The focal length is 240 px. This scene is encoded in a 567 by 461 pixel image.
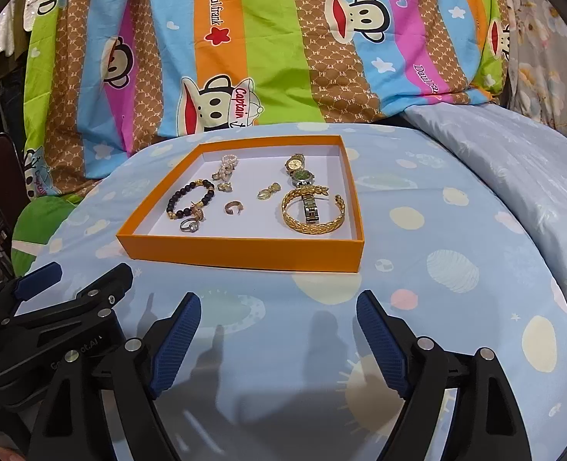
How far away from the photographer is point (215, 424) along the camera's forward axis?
0.094 m

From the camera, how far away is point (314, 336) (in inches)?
5.24

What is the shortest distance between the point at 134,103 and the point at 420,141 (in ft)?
2.409

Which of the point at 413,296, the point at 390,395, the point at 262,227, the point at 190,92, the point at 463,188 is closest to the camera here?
the point at 390,395

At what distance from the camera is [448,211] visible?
20.7 cm

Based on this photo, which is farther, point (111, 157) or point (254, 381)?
point (111, 157)

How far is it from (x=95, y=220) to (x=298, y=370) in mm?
327

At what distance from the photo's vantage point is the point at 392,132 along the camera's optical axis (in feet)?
1.290

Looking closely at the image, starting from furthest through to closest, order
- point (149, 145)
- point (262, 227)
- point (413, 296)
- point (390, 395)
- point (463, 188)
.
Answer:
point (149, 145) → point (463, 188) → point (262, 227) → point (413, 296) → point (390, 395)

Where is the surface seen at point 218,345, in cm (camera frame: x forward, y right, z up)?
(13.3, -4.0, -7.2)

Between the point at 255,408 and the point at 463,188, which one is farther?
the point at 463,188

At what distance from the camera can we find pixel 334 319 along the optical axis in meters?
0.140

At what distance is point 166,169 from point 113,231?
15.0cm

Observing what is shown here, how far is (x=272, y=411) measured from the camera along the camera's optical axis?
100 mm

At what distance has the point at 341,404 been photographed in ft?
0.326

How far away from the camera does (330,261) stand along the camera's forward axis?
16.2cm

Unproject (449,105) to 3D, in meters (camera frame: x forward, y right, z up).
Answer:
(0.430, 0.419, 0.316)

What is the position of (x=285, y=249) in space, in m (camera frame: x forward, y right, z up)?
(0.159, 0.001, -0.013)

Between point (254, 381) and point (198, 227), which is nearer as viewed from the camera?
point (254, 381)

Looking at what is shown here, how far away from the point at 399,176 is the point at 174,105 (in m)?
0.548

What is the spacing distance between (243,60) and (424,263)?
0.586 m

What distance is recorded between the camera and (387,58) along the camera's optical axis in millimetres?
475
